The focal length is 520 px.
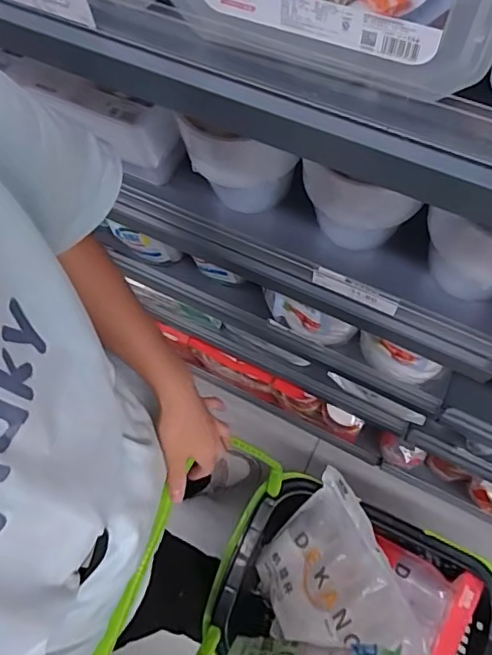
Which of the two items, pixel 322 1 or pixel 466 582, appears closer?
pixel 322 1

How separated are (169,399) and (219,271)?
0.308 metres

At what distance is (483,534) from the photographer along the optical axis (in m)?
1.409

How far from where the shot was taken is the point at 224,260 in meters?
0.643

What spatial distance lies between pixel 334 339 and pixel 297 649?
401 millimetres

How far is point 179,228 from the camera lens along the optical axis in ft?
2.134

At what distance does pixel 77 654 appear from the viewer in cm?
57.5

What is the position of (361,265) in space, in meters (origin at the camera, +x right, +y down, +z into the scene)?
(0.148, -0.082, 0.637)

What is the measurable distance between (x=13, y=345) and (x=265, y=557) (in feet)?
2.969

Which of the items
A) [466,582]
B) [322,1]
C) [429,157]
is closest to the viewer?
[322,1]

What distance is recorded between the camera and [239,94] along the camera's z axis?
333 millimetres

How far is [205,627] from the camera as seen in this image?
41.77 inches

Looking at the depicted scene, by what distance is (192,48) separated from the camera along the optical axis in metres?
0.352

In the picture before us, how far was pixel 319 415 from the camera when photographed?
1275mm

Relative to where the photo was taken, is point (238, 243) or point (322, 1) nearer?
point (322, 1)

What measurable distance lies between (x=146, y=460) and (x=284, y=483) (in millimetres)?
626

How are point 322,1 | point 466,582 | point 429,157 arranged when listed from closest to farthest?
1. point 322,1
2. point 429,157
3. point 466,582

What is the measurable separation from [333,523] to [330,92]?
89.1 centimetres

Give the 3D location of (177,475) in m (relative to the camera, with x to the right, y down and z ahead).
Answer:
(-0.075, 0.167, 0.643)

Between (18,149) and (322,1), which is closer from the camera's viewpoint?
(322,1)

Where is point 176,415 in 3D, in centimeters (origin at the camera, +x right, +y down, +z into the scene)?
(-7.4, 9.4, 61.2)

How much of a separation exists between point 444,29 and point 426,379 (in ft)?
1.926

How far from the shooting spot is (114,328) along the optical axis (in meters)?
0.547
